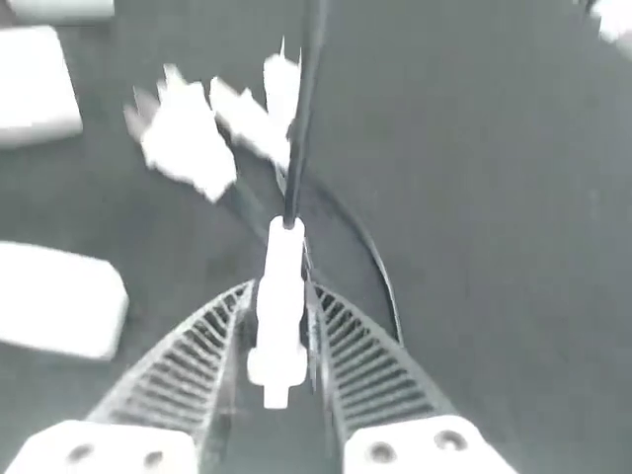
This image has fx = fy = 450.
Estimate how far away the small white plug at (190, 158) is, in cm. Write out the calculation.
Physical size ≈ 6.2 cm
Edge pixels: (159, 95), (211, 200)
Apparent size = √((211 − 159)² + (200 − 95)²) = 117 px
Depth = focal length × physical size ÷ apparent size = 450 × 6.2 ÷ 117 = 23.8 cm
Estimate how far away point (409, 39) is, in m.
0.30
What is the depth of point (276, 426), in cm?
20.3
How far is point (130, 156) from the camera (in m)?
0.22
